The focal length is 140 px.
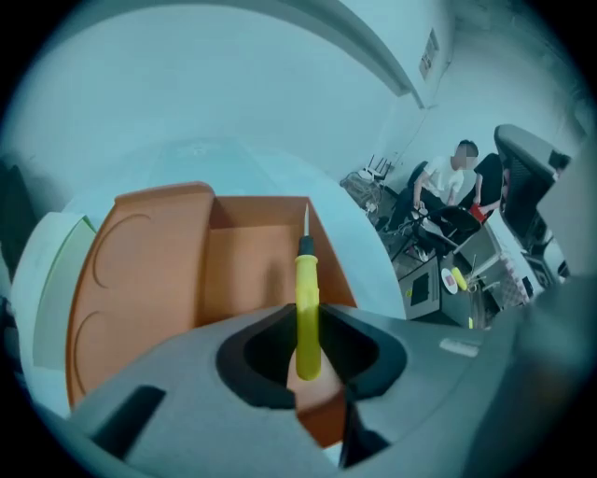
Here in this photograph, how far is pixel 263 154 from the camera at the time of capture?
42.0 centimetres

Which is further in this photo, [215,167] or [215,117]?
[215,117]

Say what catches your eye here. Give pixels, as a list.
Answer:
- screwdriver [307, 279]
- open orange box [243, 272]

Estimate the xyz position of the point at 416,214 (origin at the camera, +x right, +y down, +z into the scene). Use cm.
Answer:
(108.3, -22.1, 110.2)

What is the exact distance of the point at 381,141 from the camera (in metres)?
1.384

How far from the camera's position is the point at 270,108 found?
0.583 m

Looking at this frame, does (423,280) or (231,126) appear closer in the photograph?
(231,126)

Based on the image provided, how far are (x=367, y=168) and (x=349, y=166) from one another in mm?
297

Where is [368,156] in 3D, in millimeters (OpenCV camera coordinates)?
(819, -987, 1475)

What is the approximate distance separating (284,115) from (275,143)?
0.176 metres

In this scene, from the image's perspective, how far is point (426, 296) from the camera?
23.68 inches

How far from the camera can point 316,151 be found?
102.5 cm

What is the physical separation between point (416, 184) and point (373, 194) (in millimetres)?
483

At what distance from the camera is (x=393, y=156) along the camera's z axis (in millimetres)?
1761

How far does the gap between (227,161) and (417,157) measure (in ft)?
8.216

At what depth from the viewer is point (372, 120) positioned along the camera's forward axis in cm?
107.3

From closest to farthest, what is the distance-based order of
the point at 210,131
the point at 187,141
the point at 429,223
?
the point at 187,141 < the point at 210,131 < the point at 429,223

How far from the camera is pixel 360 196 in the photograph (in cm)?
139.1
